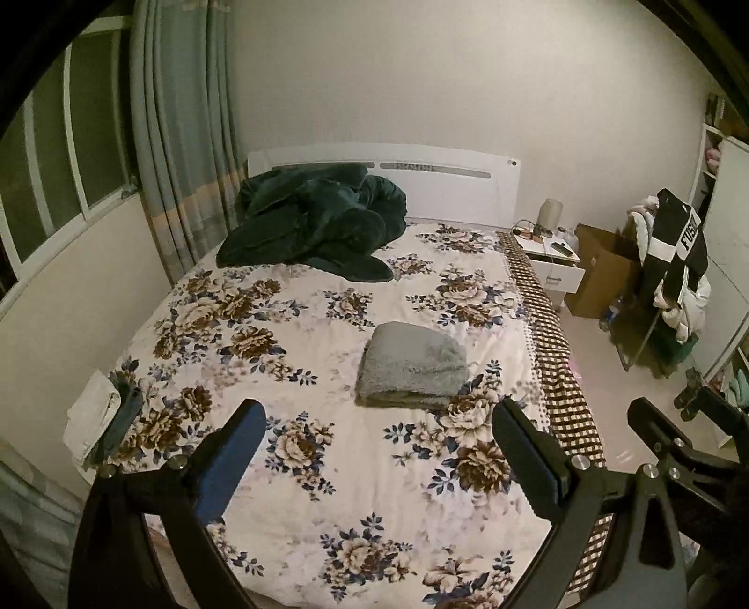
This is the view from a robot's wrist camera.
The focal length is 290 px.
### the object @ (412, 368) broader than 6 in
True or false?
True

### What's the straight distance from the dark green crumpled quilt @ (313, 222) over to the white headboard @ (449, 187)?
39.0 in

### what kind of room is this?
it looks like a bedroom.

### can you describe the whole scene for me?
a big bed with a flowery cover fills most of the view, with a crumpled dark green blanket near the headboard and a folded grey fuzzy item in the middle. there's a window with curtains on the left, and a small white nightstand, a cardboard box and a chair piled with clothes on the right. dark robot arm or gripper parts show along the bottom.

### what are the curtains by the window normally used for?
they're used to block out light and give some privacy.

